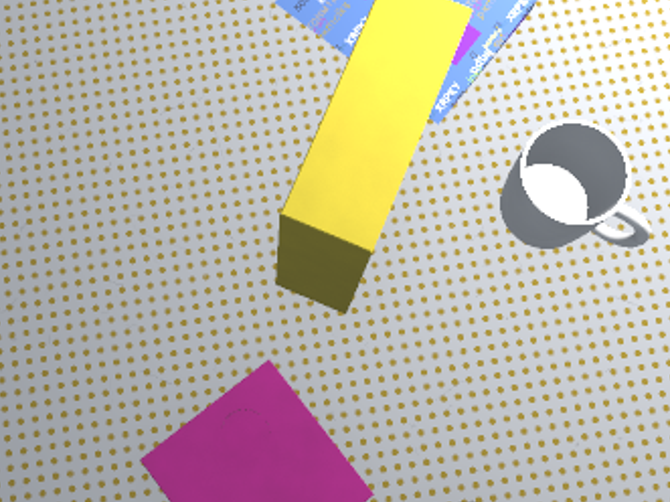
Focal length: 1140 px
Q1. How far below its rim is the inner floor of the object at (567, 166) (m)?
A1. 0.084

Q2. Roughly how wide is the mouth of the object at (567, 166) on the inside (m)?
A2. 0.068

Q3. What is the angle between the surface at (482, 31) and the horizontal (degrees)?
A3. 10

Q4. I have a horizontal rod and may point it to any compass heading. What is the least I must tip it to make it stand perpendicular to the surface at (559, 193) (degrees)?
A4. 90

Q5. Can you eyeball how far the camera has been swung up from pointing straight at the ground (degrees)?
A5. 13

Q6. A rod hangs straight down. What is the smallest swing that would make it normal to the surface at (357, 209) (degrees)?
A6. 0

